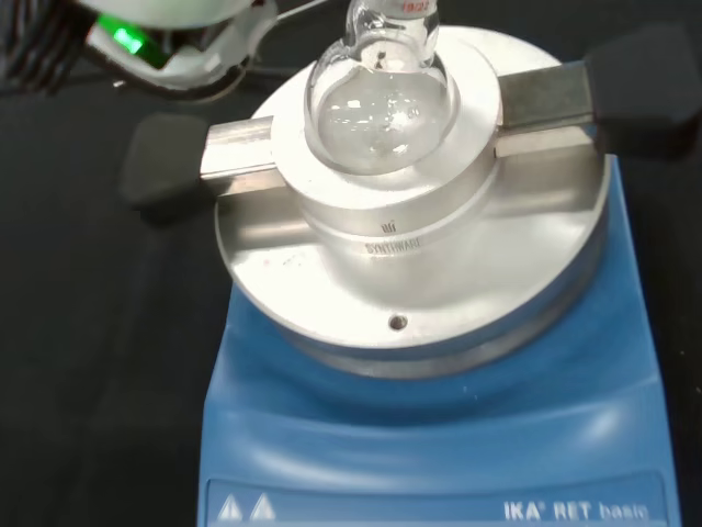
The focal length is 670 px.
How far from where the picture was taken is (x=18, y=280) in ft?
1.244

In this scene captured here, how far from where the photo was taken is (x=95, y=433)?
32.0 centimetres

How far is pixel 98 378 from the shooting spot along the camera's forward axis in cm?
33.5

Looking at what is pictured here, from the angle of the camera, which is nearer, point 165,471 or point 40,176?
point 165,471

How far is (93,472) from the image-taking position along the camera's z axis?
0.310m

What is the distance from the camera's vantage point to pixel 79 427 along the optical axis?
32.3 centimetres

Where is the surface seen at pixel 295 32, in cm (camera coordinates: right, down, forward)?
(-3.8, -15.0, 43.4)

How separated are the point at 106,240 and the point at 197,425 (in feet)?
0.428

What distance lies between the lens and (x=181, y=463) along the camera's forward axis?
0.992ft

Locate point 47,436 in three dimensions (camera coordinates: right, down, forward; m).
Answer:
(-0.147, 0.083, 0.325)

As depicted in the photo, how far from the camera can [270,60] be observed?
42.6cm

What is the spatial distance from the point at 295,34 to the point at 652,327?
0.923ft

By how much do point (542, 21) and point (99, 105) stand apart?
0.927 feet

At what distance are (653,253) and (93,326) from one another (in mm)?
276

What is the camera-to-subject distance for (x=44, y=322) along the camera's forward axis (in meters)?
0.360

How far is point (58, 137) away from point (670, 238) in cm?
36.2

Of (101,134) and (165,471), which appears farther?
(101,134)

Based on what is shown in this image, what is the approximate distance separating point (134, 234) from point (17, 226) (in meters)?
0.079

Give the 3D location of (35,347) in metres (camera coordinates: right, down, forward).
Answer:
(-0.166, 0.043, 0.353)

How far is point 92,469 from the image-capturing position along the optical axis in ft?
1.020

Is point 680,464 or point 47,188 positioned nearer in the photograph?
point 680,464
